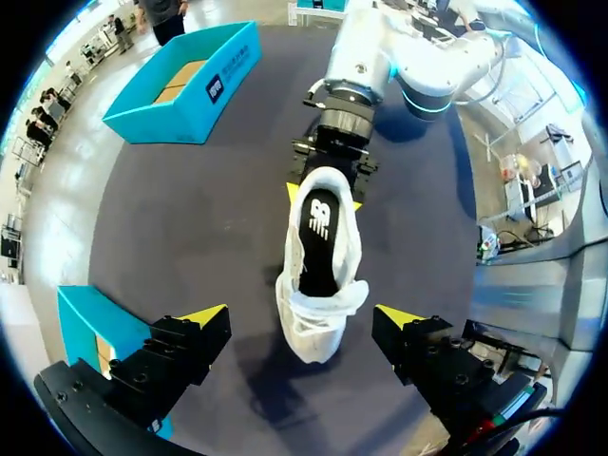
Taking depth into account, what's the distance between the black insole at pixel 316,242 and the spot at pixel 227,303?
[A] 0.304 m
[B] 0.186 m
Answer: B
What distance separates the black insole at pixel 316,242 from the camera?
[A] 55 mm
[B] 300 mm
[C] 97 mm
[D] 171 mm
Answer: B
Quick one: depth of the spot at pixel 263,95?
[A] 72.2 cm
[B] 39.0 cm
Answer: B
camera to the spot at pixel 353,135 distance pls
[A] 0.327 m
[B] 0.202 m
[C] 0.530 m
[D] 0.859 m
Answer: B
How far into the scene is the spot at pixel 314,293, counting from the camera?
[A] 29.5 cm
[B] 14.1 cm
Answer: A
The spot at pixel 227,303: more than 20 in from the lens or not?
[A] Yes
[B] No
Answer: B
